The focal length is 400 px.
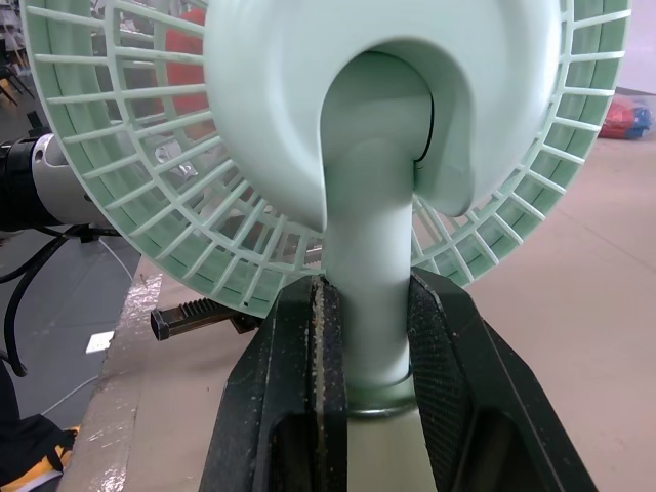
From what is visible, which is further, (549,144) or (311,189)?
(549,144)

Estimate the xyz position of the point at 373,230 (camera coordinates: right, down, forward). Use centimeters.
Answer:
(0.9, -0.3, 7.9)

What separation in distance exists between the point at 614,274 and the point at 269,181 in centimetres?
30.7

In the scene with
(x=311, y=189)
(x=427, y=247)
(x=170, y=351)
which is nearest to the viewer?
(x=311, y=189)

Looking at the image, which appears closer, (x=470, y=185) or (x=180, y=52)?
(x=470, y=185)

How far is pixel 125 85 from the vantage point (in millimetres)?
91

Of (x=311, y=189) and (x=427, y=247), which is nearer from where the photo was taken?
(x=311, y=189)

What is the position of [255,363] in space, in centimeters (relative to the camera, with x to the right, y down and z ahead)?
(-1.2, 1.9, 6.5)

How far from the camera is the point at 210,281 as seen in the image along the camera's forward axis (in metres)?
0.11

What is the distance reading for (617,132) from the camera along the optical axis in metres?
0.50

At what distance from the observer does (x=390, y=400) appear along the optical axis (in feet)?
0.31

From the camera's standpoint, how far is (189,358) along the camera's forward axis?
249 millimetres

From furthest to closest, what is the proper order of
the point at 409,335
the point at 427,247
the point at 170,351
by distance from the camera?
the point at 170,351 > the point at 427,247 > the point at 409,335

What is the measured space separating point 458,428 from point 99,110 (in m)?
0.10

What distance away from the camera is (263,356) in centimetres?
6.6

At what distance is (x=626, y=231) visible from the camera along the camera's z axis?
32.8 centimetres

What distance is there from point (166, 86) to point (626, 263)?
1.069ft

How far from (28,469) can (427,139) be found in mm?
1066

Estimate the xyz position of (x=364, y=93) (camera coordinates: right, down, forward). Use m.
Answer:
(0.006, -0.025, 0.065)

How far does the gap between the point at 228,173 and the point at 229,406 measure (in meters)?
0.07

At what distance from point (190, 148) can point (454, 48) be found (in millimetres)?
69

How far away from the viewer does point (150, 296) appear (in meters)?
0.31

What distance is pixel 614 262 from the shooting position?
29.3 cm
